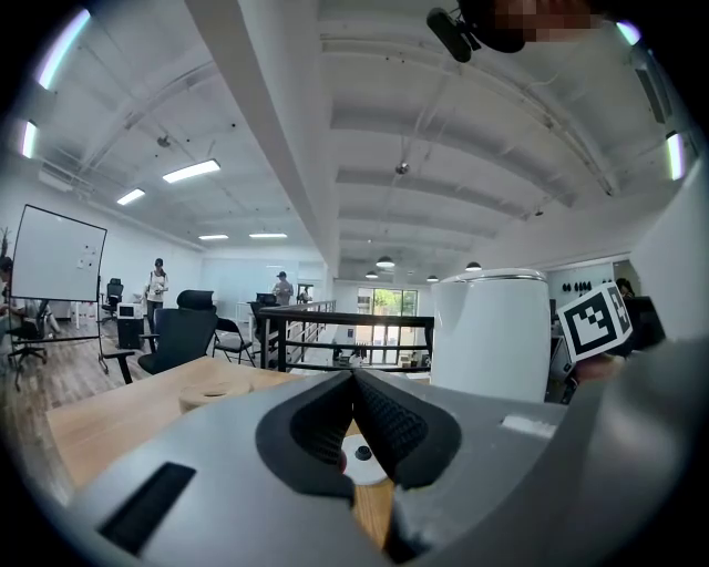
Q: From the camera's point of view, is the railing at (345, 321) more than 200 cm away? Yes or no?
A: no
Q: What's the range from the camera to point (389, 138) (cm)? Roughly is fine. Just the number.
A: 228
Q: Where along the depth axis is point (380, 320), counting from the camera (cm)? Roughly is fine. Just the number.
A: 120
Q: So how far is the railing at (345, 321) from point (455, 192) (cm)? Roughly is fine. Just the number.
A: 420
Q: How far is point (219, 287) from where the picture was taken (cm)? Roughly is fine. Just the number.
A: 497
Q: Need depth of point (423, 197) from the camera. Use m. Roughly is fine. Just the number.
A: 3.82
